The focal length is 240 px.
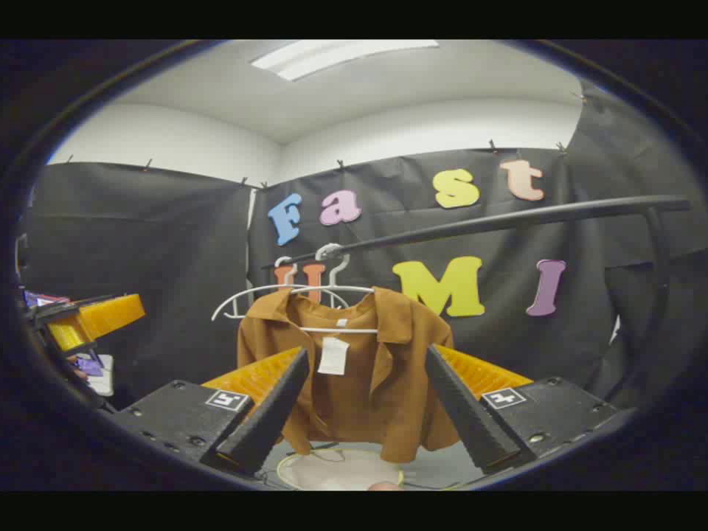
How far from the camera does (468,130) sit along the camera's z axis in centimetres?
132.3

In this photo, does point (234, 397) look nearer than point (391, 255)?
Yes

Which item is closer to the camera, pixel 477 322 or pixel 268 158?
pixel 477 322

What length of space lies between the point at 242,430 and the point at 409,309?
376mm

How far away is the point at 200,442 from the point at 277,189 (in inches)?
76.49

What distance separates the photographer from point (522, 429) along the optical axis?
4.7 centimetres

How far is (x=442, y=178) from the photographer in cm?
118.6

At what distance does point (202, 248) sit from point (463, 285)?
1411mm

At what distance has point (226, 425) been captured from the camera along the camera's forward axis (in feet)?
0.185

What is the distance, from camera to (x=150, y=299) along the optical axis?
3.060 ft

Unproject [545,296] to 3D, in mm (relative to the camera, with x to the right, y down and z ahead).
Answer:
(876, 131, 851)

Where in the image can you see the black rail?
(481,220)

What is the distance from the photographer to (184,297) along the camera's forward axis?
105.5cm

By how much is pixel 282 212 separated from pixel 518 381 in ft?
5.906

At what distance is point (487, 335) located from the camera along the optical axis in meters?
0.967

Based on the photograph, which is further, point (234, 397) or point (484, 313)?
point (484, 313)

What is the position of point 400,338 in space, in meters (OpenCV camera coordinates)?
(0.078, 0.135, 0.377)

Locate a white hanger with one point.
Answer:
(309, 288)

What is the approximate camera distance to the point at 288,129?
2111 mm
